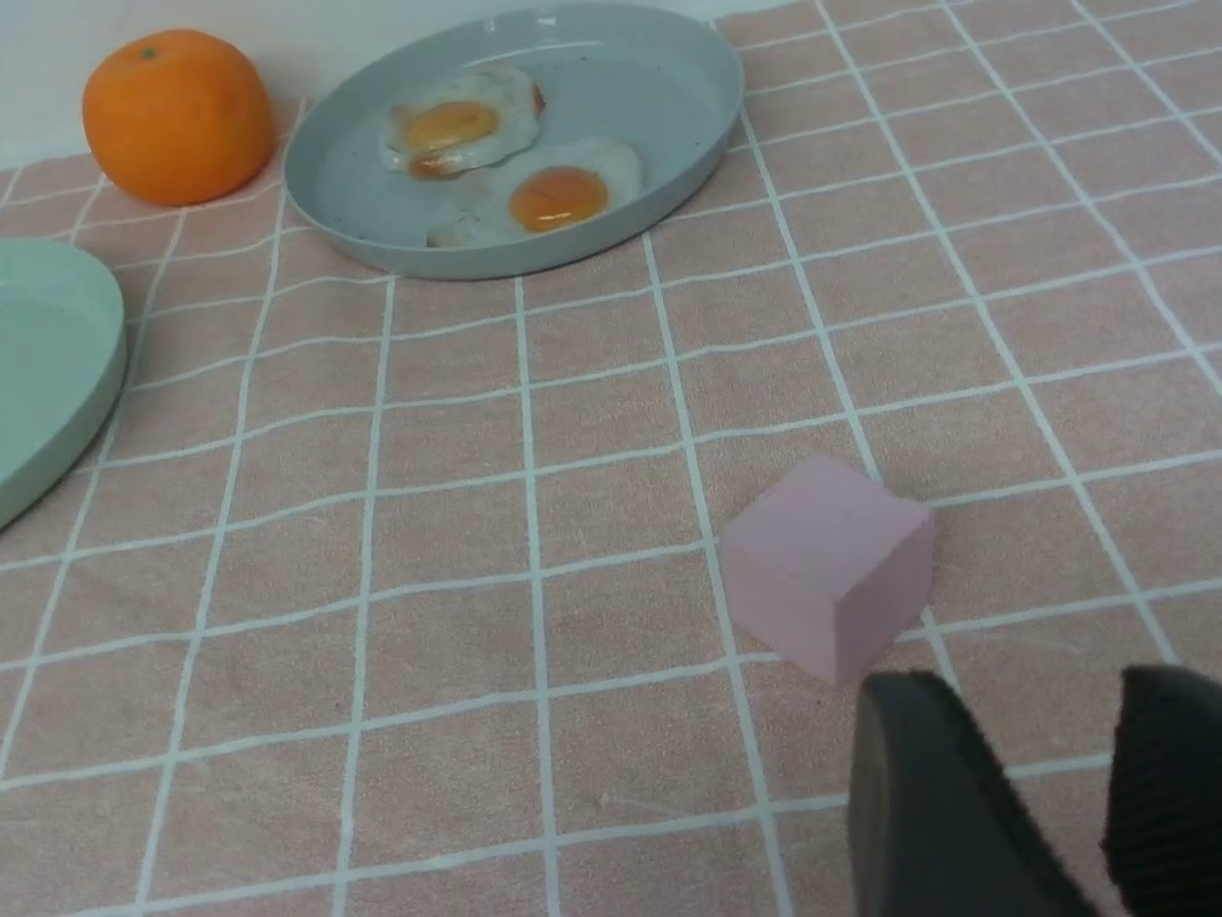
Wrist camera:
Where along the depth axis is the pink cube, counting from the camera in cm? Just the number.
24.9
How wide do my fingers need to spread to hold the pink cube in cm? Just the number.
4.9
